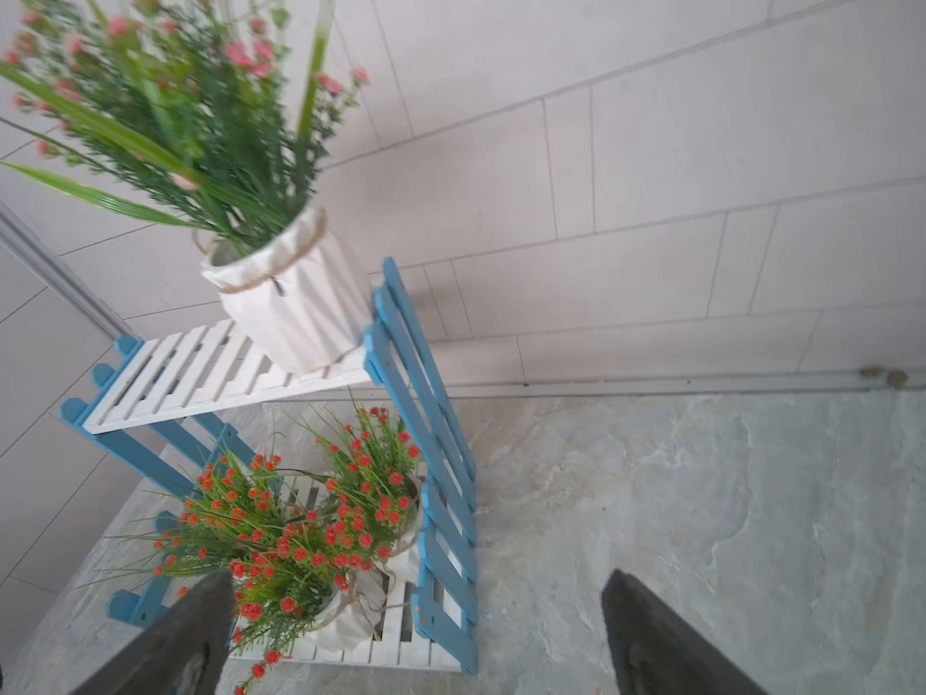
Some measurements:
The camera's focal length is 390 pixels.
[request] lateral/vertical alignment correction for the white ribbed pot at pixel [297, 291]
[reply] 0.074 m left; 0.022 m up.
[request] find the forward offset of the white ribbed pot at pixel [297, 291] from the fingertips along the gripper's axis
[reply] 0.162 m.
